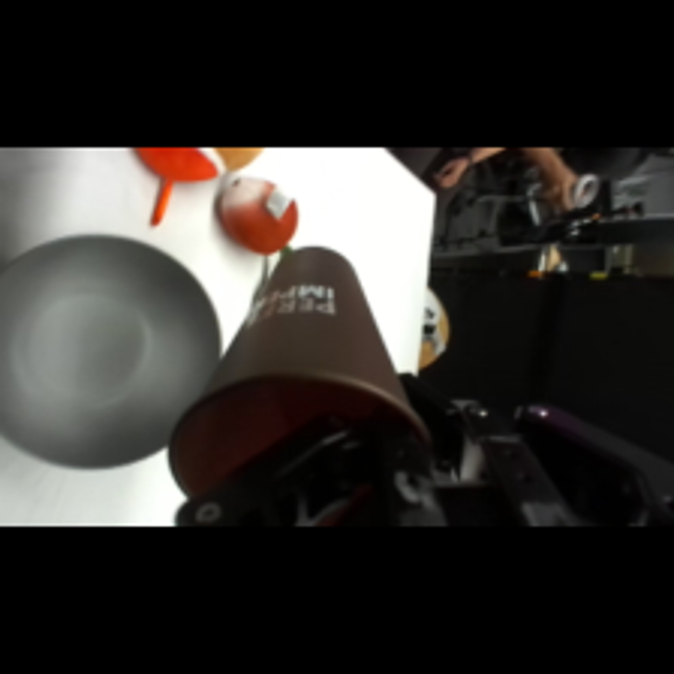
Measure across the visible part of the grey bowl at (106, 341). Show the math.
Real size ≈ 17.7 cm
Edges: (109, 239), (109, 464)
Apparent size = 464 - 239 = 225 px
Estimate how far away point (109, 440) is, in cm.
30.3
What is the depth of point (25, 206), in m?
0.276
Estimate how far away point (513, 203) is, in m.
2.101
